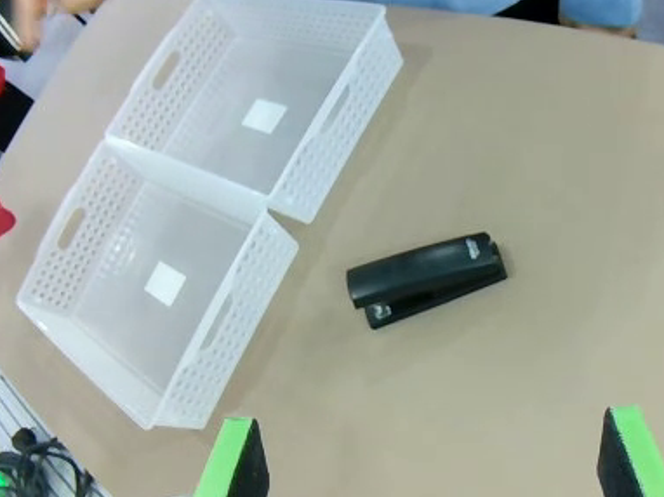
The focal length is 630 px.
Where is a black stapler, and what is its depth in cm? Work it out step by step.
Location: (424, 278)
Edges: (353, 303), (498, 248)
Apparent span = √((498 − 353)² + (303 − 248)²) = 155 px
Actual span ≈ 11.5 cm
Distance = focal length × actual span ÷ apparent span = 630 × 11.5 ÷ 155 = 46.7 cm
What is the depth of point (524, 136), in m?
0.53
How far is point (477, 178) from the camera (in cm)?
53.2
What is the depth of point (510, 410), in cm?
44.6
